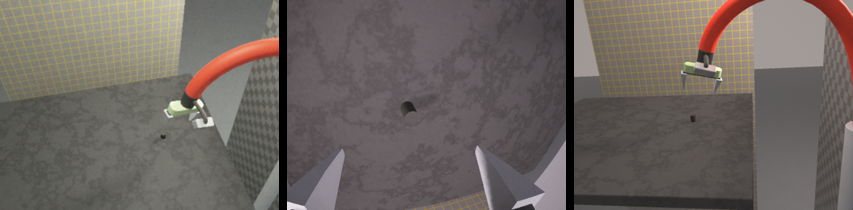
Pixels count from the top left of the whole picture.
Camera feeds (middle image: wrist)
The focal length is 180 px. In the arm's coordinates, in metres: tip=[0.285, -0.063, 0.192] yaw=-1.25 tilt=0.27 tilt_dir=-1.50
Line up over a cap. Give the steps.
Cap: at (409, 112)
Spot straight below the gripper: (384, 83)
Gap right in the picture ~ 0.025 m
Gap up in the picture ~ -0.033 m
Picture right, in the arm's axes = (cos(yaw), sin(yaw)) = (cos(-1.25), sin(-1.25)) = (0.315, -0.949)
Picture up, in the arm's axes = (-sin(yaw), cos(yaw)) = (0.949, 0.315)
Move = gap right * picture right + gap up * picture up = 0.025 * (0.315, -0.949) + (-0.033) * (0.949, 0.315) = (-0.023, -0.034) m
New position = tip + move = (0.285, -0.063) + (-0.023, -0.034) = (0.262, -0.097) m
Distance to move = sqrt((-0.023)**2 + (-0.034)**2) = 0.041 m
Lined up before moving (within 0.02 m)? 0.041 >= 0.02, so no
